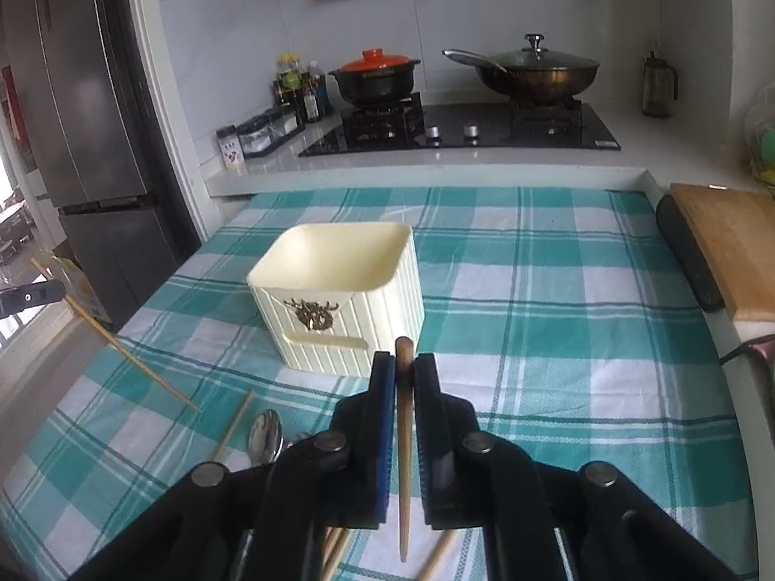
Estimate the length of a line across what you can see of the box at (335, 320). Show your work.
True span ~ 18.0 cm
Edge pixels: (333, 222), (337, 375)
Span in pixels = sqrt((337 - 333)**2 + (375 - 222)**2) = 153 px
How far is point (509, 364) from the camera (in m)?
0.412
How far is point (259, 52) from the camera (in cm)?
111.2
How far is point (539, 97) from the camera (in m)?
0.821
